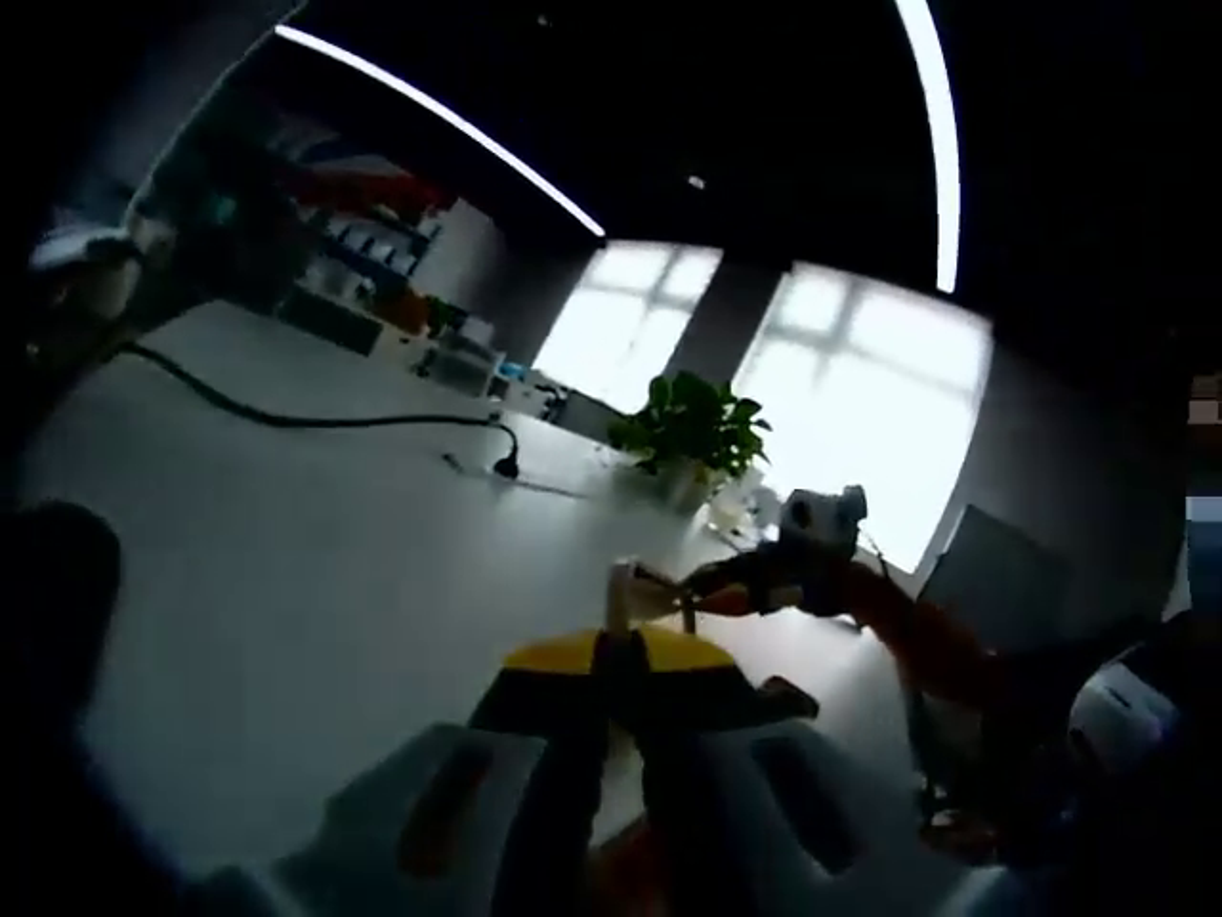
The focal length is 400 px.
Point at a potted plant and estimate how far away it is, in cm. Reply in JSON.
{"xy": [694, 438], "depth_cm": 104.8}
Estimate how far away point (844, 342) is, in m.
2.327
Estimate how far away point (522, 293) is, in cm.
449.5
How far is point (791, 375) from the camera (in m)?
2.529
